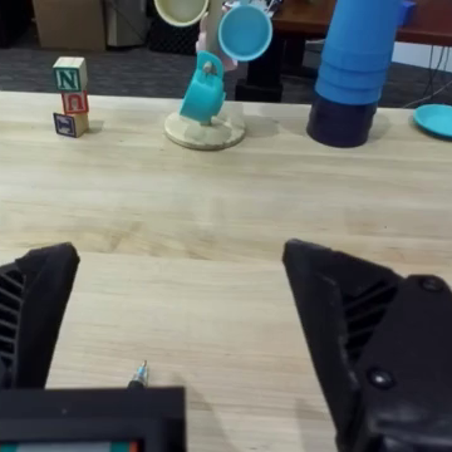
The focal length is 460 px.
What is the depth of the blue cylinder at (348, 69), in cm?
48.8
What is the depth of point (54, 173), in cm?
49.8
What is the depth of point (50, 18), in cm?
305.3
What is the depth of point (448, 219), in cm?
44.5
